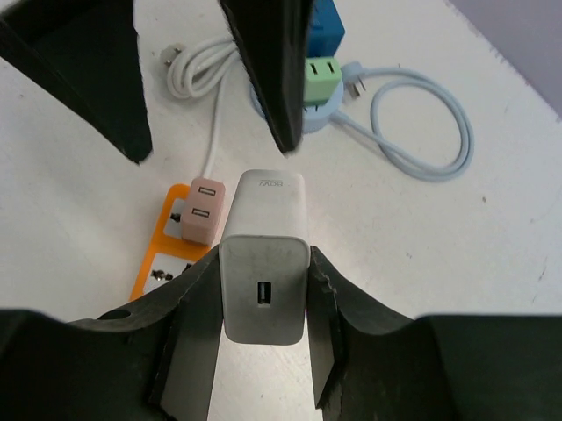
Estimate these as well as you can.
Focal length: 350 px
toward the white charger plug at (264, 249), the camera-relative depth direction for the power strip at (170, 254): closer
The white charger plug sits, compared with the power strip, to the right in the photo.
